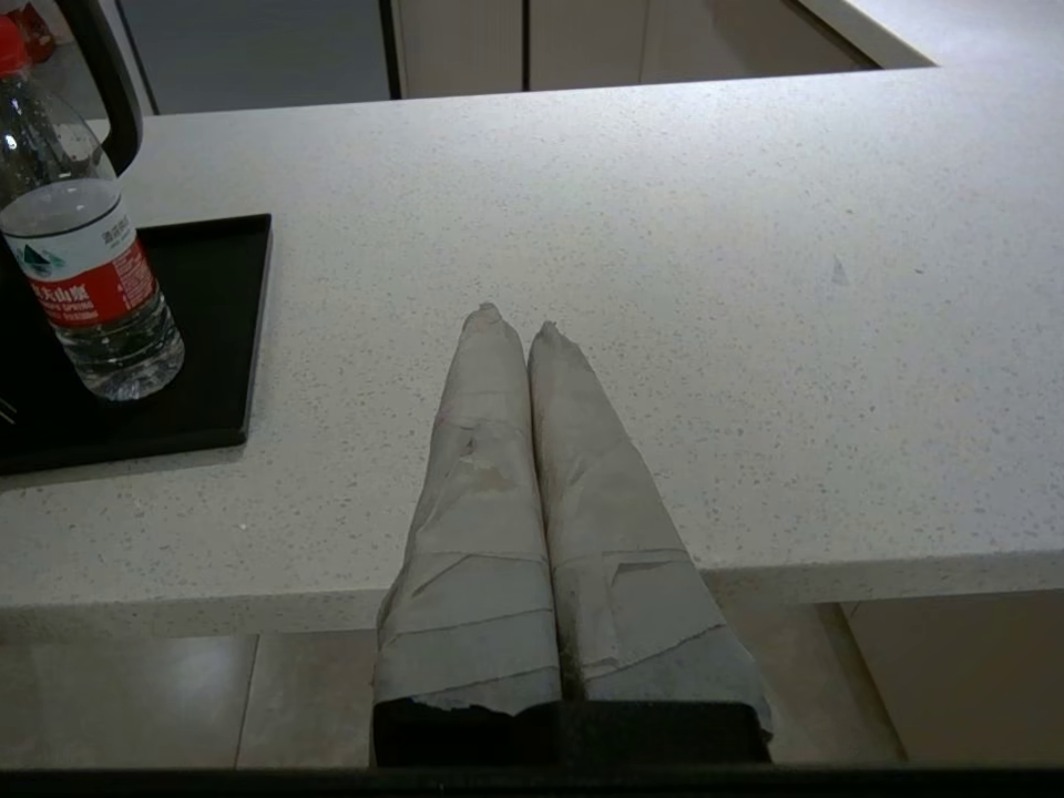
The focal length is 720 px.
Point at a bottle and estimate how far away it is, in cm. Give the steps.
Position in the image: (43, 173)
Edges: (3, 233), (114, 174)
Size in the image = √((114 - 3)² + (233 - 174)²) = 126 px
True size ≈ 6.4 cm
Depth = focal length · true size / size in the image = 720 · 6.4 / 126 = 36.6 cm
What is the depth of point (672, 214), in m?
0.578
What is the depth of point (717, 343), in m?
0.464
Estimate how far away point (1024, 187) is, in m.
0.587
